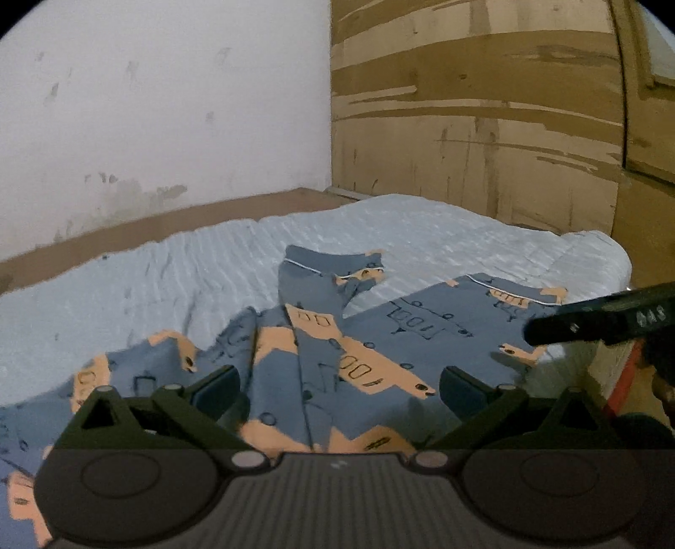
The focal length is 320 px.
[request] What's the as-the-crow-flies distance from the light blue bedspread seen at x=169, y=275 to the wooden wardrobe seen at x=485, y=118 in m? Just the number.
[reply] 0.90
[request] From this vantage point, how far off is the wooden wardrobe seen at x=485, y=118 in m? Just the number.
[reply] 0.76
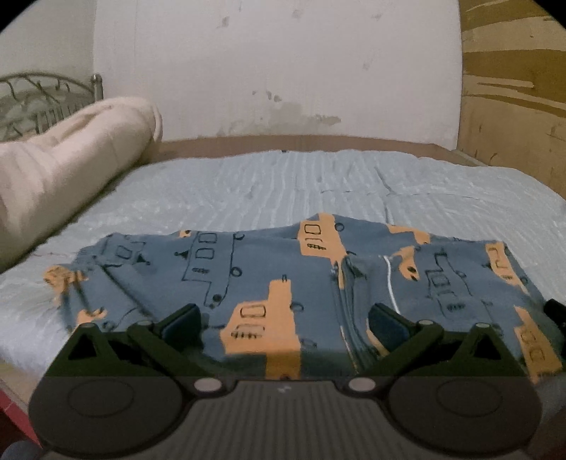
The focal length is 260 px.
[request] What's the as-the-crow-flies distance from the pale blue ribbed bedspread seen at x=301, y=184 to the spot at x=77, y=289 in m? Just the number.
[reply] 0.37
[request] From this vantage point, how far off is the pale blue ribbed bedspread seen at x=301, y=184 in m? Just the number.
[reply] 0.44
